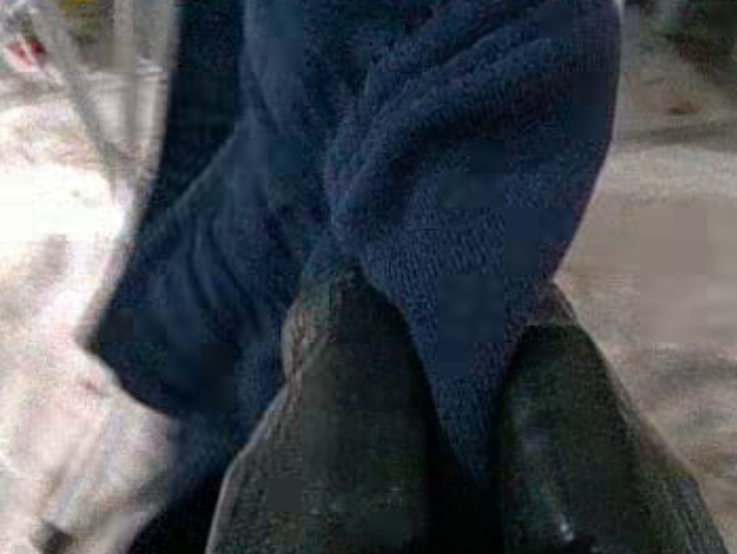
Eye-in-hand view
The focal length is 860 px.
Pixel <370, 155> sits 0.08 metres from the camera.
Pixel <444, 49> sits 0.08 metres from the camera.
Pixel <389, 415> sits 0.06 metres from the camera.
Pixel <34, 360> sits 1.18 metres from the camera.
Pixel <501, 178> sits 0.07 metres from the camera.
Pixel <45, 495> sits 1.01 metres from the camera.
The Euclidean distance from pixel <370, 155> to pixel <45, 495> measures 1.04 metres.
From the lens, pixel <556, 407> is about 0.06 metres away.
